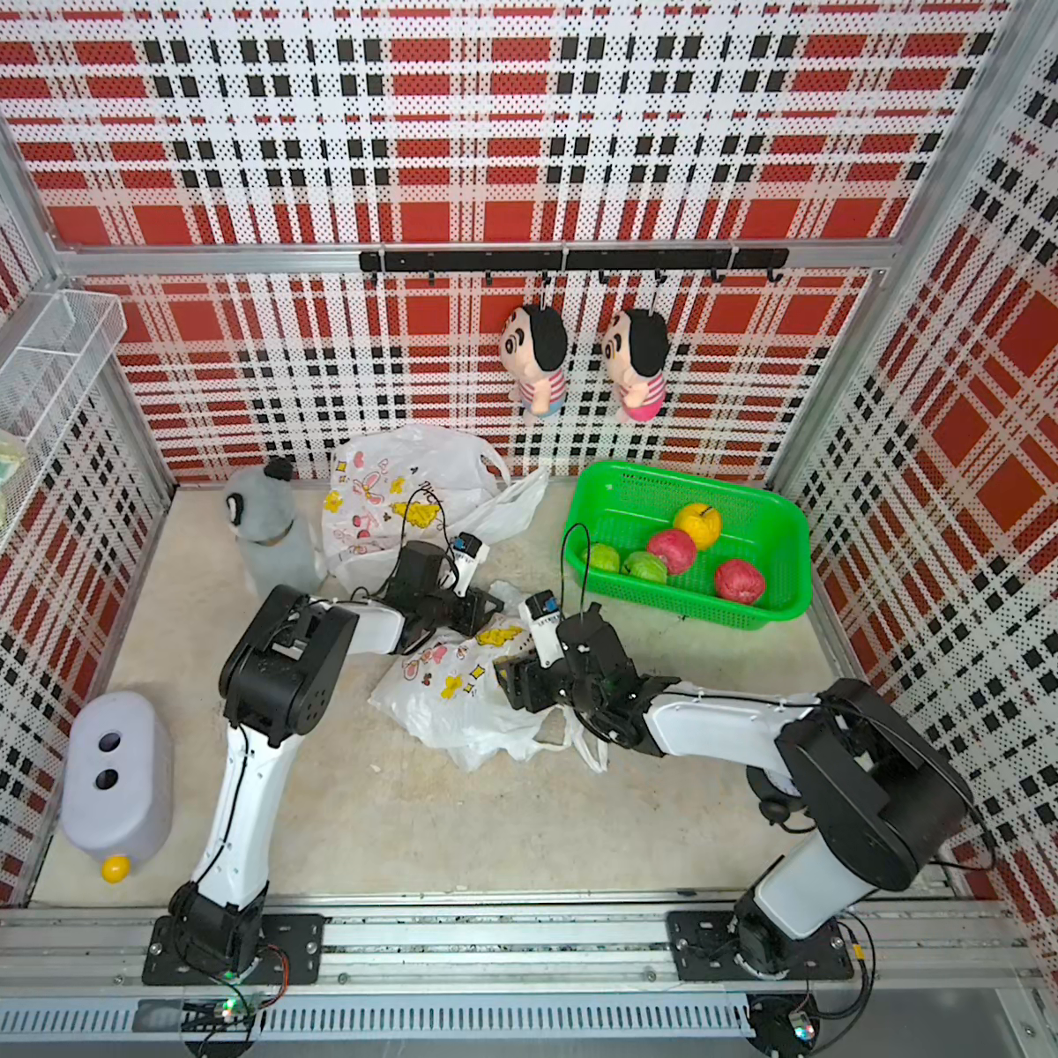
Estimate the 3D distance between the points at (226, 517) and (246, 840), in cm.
46.8
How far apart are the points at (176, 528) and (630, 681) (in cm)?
86.5
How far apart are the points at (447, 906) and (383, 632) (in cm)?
34.7
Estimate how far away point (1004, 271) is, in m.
0.773
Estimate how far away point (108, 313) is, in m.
0.878
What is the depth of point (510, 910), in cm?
77.6
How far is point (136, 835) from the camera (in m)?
0.737
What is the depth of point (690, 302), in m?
1.000
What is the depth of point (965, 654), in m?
0.833
